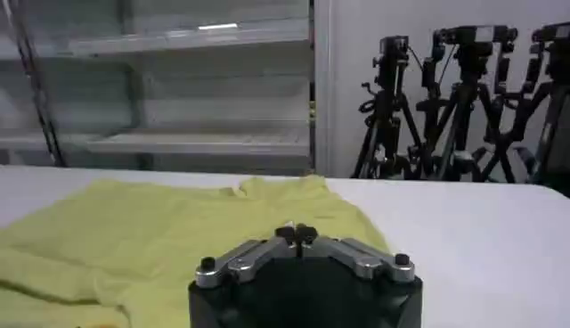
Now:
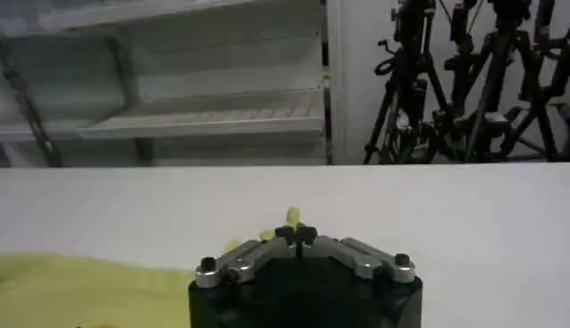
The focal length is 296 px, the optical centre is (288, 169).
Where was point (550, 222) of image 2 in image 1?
[460, 220]
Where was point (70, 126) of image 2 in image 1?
[80, 138]
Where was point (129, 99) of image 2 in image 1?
[136, 119]
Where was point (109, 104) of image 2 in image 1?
[116, 122]
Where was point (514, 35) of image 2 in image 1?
[475, 86]
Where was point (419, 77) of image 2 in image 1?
[393, 115]
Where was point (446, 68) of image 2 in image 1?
[418, 109]
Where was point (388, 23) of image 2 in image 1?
[370, 69]
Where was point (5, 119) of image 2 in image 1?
[18, 130]
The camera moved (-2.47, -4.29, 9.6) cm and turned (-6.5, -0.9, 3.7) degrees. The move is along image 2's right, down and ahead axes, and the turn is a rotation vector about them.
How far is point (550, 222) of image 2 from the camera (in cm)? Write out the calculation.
Match in image 1: (460, 220)
Lens distortion: small
Without the rotation = (460, 220) rotated by (6.5, 0.9, -3.7) degrees = (466, 175)
Parallax in x = 466 - 550 = -84 px
Pixels from centre = 466 - 288 = 178 px
Depth = (focal length * move right - pixels from centre * move ahead) / parallax = (296 * (-2.47) - 178 * 9.6) / (-84) = (-731.12 - 1708.8) / (-84) = -2439.92 / (-84) = 29.0 cm
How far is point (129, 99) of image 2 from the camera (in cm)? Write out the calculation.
Match in image 1: (136, 119)
Lens distortion: small
Without the rotation = (136, 119) rotated by (6.5, 0.9, -3.7) degrees = (134, 94)
Parallax in x = 134 - 129 = 5 px, too small to triangulate
Depth by eye ≈ 133.9 cm
